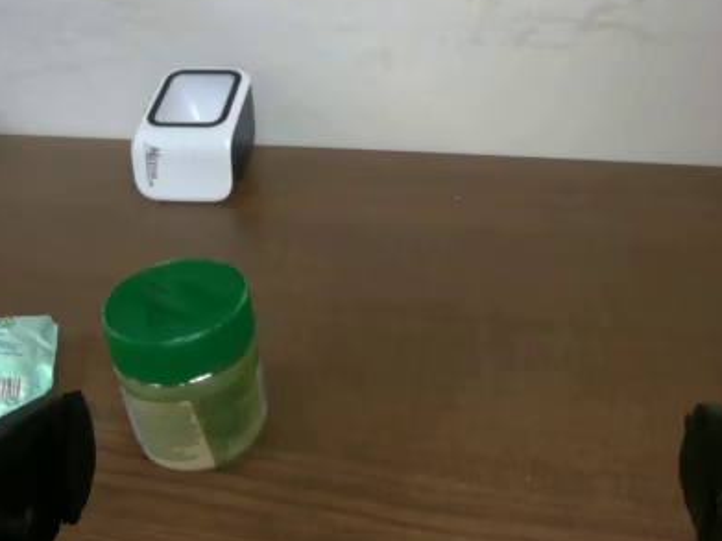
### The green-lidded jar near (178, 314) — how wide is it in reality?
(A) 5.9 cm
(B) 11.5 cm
A

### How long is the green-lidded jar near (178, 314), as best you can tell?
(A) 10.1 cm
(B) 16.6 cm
A

